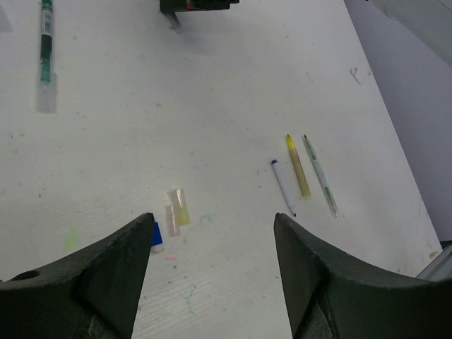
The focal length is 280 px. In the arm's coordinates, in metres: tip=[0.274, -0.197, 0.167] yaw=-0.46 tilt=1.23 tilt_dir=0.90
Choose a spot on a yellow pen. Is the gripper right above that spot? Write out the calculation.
Yellow pen: at (296, 166)
Spot straight below the gripper: (140, 240)
Error right in the picture ≈ 0.226 m
Error up in the picture ≈ 0.121 m
Picture right, in the arm's axes = (cos(yaw), sin(yaw)) = (cos(-0.46), sin(-0.46)) = (0.896, -0.444)
Picture up, in the arm's axes = (-sin(yaw), cos(yaw)) = (0.444, 0.896)
Move = error right × picture right + error up × picture up = 0.226 × (0.896, -0.444) + 0.121 × (0.444, 0.896) = (0.256, 0.008) m
Goal = tip + move = (0.274, -0.197) + (0.256, 0.008) = (0.530, -0.189) m
Distance to move = √(0.256² + 0.008²) = 0.256 m
Lined up (within 0.02 m)? 0.256 ≥ 0.02, so no
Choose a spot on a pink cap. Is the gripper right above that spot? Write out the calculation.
Pink cap: at (170, 221)
Spot straight below the gripper: (140, 240)
Error right in the picture ≈ 0.030 m
Error up in the picture ≈ 0.020 m
Picture right, in the arm's axes = (cos(yaw), sin(yaw)) = (cos(-0.46), sin(-0.46)) = (0.896, -0.444)
Picture up, in the arm's axes = (-sin(yaw), cos(yaw)) = (0.444, 0.896)
Move = error right × picture right + error up × picture up = 0.030 × (0.896, -0.444) + 0.020 × (0.444, 0.896) = (0.036, 0.005) m
Goal = tip + move = (0.274, -0.197) + (0.036, 0.005) = (0.310, -0.192) m
Distance to move = √(0.036² + 0.005²) = 0.036 m
Lined up (within 0.02 m)? 0.036 ≥ 0.02, so no
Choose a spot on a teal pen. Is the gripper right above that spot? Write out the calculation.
Teal pen: at (46, 42)
Spot straight below the gripper: (140, 240)
Error right in the picture ≈ -0.116 m
Error up in the picture ≈ 0.188 m
Picture right, in the arm's axes = (cos(yaw), sin(yaw)) = (cos(-0.46), sin(-0.46)) = (0.896, -0.444)
Picture up, in the arm's axes = (-sin(yaw), cos(yaw)) = (0.444, 0.896)
Move = error right × picture right + error up × picture up = -0.116 × (0.896, -0.444) + 0.188 × (0.444, 0.896) = (-0.020, 0.220) m
Goal = tip + move = (0.274, -0.197) + (-0.020, 0.220) = (0.254, 0.023) m
Distance to move = √((-0.020)² + 0.220²) = 0.221 m
Lined up (within 0.02 m)? 0.221 ≥ 0.02, so no
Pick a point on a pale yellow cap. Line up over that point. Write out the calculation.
Pale yellow cap: at (180, 206)
Spot straight below the gripper: (140, 240)
Error right in the picture ≈ 0.039 m
Error up in the picture ≈ 0.037 m
Picture right, in the arm's axes = (cos(yaw), sin(yaw)) = (cos(-0.46), sin(-0.46)) = (0.896, -0.444)
Picture up, in the arm's axes = (-sin(yaw), cos(yaw)) = (0.444, 0.896)
Move = error right × picture right + error up × picture up = 0.039 × (0.896, -0.444) + 0.037 × (0.444, 0.896) = (0.051, 0.016) m
Goal = tip + move = (0.274, -0.197) + (0.051, 0.016) = (0.325, -0.181) m
Distance to move = √(0.051² + 0.016²) = 0.053 m
Lined up to begin with (within 0.02 m)? 0.053 ≥ 0.02, so no
